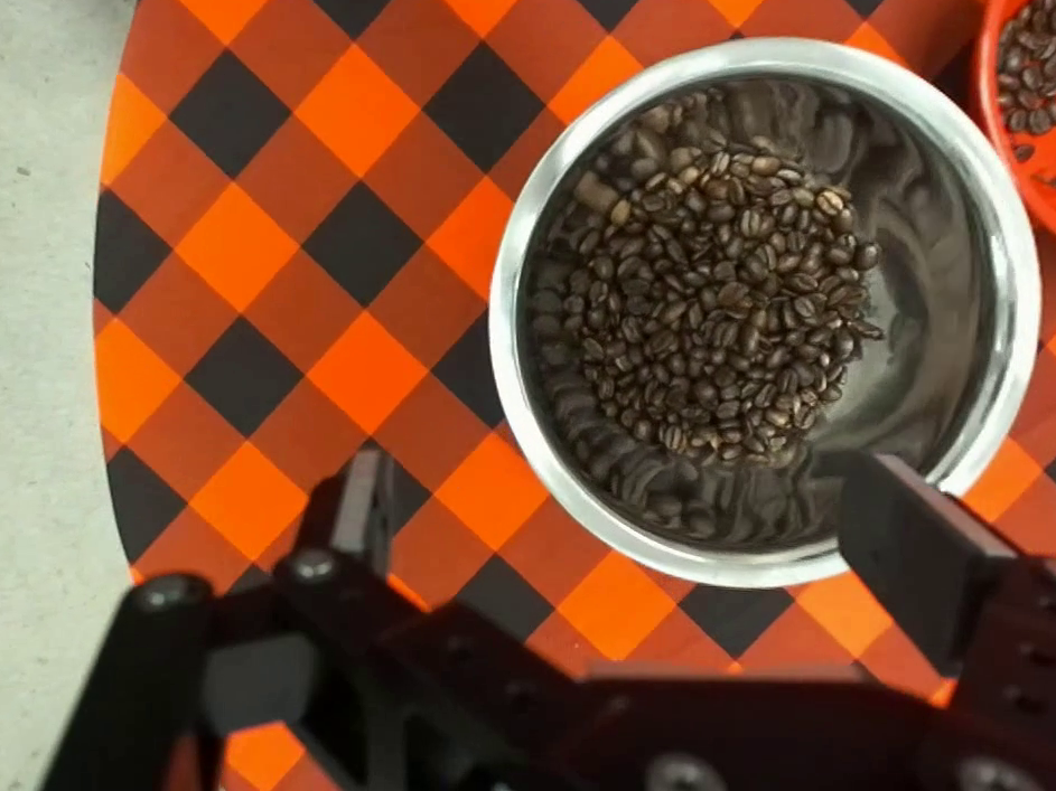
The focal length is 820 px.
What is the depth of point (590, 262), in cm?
35.5
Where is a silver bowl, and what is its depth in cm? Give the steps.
Location: (862, 121)
Endpoints: (528, 461), (996, 154)
Span in the image = √((996 − 528)² + (461 − 154)²) = 560 px
Actual span ≈ 19.7 cm
Depth = focal length × actual span ÷ span in the image = 820 × 19.7 ÷ 560 = 28.8 cm
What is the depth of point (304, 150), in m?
0.361
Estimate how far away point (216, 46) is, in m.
0.355
